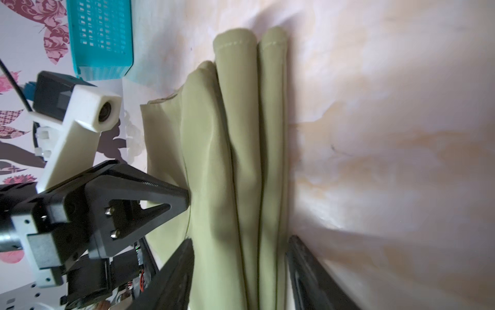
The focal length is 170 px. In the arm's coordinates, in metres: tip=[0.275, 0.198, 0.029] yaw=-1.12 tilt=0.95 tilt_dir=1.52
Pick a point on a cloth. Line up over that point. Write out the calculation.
Cloth: at (215, 139)
Going straight down, the gripper lands at: (256, 243)
Offset right in the picture ≈ -0.018 m
Offset up in the picture ≈ 0.057 m
Picture right, in the arm's axes = (cos(yaw), sin(yaw)) = (cos(-1.12), sin(-1.12)) = (0.436, -0.900)
Picture up, in the arm's axes = (-sin(yaw), cos(yaw)) = (0.900, 0.436)
Move = offset right × picture right + offset up × picture up = -0.018 × (0.436, -0.900) + 0.057 × (0.900, 0.436) = (0.043, 0.041) m
Target = tip + move = (0.275, 0.198) + (0.043, 0.041) = (0.318, 0.239) m
Distance to move = √(0.043² + 0.041²) = 0.059 m
Lined up to begin with (within 0.02 m)? 0.059 ≥ 0.02, so no
